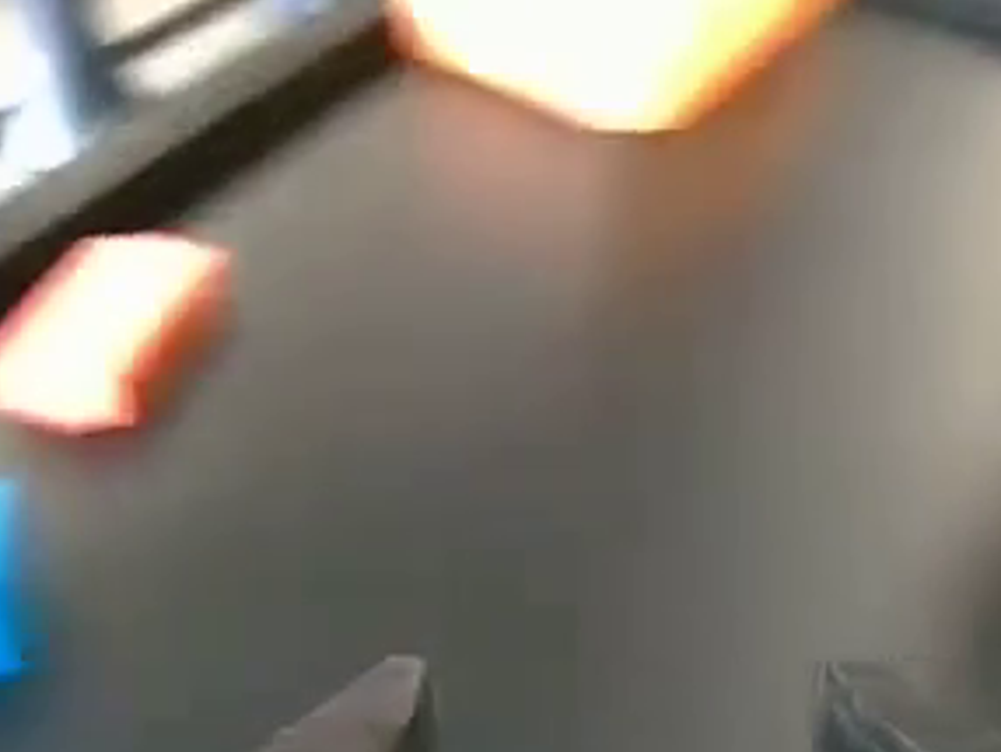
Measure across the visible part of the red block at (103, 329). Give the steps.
Real size ~ 6.7 cm
Edges: (28, 422), (178, 238)
Size in the image = sqrt((178 - 28)**2 + (422 - 238)**2) = 237 px
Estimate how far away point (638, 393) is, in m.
0.32
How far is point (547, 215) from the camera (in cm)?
37.3
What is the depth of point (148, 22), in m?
2.18
